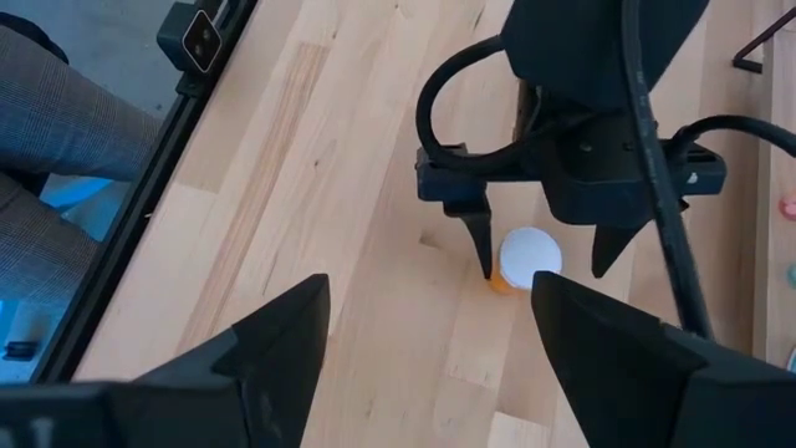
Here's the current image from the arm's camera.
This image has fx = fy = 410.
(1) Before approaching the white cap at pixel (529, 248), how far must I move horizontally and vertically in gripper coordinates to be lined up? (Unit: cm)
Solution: 8.4 centimetres right / 6.3 centimetres down
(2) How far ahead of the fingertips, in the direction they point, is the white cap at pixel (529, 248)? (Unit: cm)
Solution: 17.1 centimetres
